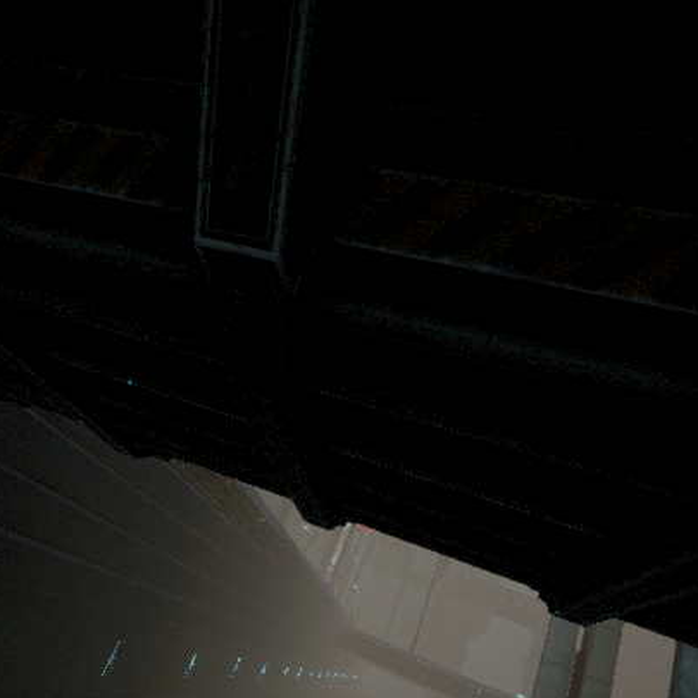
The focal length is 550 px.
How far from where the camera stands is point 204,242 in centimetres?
140

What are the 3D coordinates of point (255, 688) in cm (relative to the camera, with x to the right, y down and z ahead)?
(-504, 1840, 2749)

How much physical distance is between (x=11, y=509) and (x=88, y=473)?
183 cm

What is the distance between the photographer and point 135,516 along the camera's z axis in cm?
1210

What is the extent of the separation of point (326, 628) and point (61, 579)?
40022mm

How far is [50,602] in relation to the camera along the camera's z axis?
1016 centimetres

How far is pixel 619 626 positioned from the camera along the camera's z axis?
729 inches

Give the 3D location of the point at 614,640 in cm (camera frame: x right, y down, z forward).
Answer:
(875, 977, 1830)

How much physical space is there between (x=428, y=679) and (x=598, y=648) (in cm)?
3483

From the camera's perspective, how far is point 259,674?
2744cm

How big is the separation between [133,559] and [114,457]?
326 centimetres

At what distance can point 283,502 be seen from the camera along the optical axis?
38993mm

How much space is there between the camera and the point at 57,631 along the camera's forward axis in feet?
34.6

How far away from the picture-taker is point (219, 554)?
1756 centimetres

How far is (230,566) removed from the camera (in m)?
18.8

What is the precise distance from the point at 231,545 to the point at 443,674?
37.9m

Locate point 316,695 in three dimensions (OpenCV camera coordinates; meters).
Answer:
(-3.11, 32.75, 48.42)

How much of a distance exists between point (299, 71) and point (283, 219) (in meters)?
0.30
